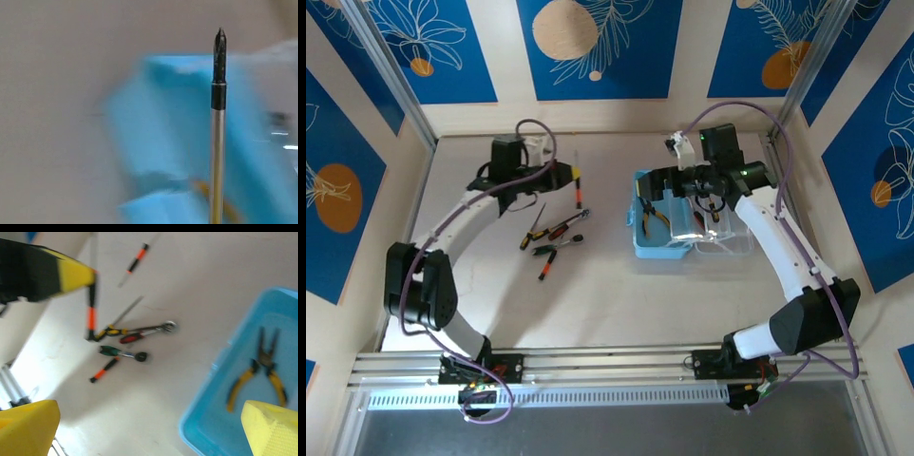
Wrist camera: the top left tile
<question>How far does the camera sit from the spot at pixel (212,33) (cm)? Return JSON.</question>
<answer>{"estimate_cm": 55}</answer>
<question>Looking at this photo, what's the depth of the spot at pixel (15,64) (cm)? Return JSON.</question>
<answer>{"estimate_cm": 34}</answer>
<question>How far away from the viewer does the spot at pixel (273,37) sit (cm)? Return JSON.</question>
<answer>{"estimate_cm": 67}</answer>
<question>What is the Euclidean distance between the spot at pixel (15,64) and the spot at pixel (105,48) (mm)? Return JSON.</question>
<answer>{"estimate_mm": 99}</answer>
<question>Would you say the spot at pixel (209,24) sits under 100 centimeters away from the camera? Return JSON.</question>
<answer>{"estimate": true}</answer>
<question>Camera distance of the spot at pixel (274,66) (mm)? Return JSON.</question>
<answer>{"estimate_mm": 419}</answer>
